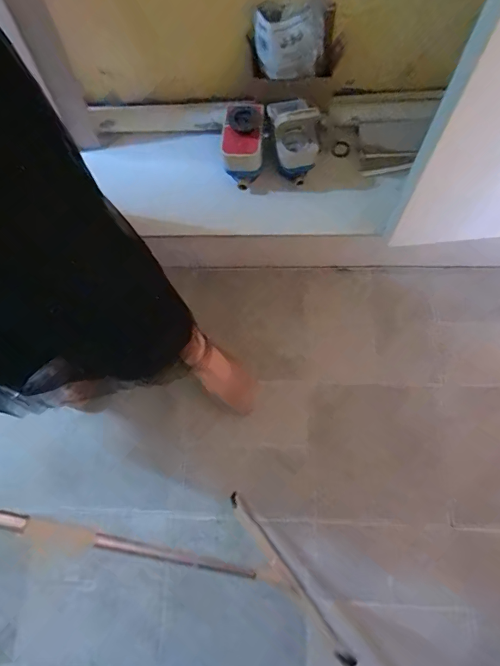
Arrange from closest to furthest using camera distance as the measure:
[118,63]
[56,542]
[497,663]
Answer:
[497,663] < [56,542] < [118,63]

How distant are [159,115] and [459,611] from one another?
4.135 feet

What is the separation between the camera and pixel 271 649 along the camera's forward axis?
0.827 m

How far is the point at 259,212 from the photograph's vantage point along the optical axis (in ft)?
3.467

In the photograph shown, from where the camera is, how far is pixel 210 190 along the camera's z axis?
3.530ft

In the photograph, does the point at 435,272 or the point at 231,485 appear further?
the point at 435,272

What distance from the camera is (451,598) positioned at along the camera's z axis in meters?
0.807

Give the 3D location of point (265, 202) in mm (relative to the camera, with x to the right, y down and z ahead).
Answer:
(38, -324, 1046)

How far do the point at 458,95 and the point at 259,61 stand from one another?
0.447 metres

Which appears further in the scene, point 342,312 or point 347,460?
point 342,312

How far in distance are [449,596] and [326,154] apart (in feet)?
3.221

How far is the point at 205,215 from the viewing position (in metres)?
1.113

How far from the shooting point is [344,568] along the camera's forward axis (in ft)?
2.811

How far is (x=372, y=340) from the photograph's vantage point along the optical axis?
100.1 centimetres

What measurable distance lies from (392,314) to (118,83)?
0.870 m

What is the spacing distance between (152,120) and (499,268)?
2.998 ft

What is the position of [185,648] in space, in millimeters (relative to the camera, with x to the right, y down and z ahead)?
(-128, 621, 828)

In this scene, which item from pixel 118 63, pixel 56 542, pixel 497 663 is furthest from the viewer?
pixel 118 63

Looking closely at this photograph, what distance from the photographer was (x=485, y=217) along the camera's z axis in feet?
2.656

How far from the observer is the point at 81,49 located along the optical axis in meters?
0.993

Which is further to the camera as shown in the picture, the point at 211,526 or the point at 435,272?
the point at 435,272

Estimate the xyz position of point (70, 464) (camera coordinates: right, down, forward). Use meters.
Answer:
(-0.383, 0.281, 0.903)

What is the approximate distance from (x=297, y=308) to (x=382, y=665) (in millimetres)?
743
